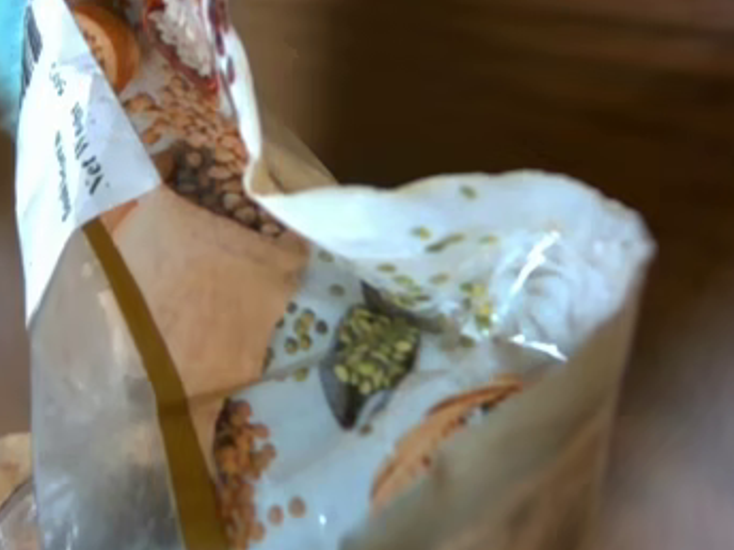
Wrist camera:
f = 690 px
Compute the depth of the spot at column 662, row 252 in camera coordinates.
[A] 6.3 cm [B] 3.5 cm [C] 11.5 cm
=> C
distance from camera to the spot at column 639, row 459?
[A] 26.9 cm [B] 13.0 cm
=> B
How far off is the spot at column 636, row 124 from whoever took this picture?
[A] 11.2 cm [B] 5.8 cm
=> A
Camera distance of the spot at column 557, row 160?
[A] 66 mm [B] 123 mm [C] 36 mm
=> B
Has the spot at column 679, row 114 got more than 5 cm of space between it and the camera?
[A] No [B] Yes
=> B
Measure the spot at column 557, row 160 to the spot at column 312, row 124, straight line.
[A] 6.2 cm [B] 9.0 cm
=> A
